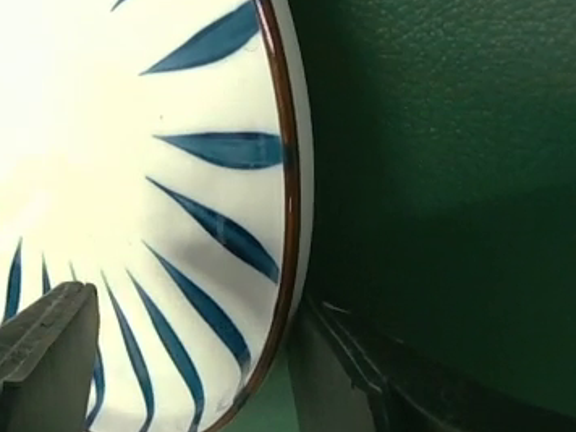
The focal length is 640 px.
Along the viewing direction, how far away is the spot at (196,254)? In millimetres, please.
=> ~157 mm
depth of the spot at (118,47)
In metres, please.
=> ~0.149 m
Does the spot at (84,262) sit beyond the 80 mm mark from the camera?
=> yep
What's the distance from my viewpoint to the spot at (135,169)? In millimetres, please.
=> ~161 mm
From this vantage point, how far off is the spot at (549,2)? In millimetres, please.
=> ~102 mm
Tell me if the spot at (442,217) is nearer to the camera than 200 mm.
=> yep
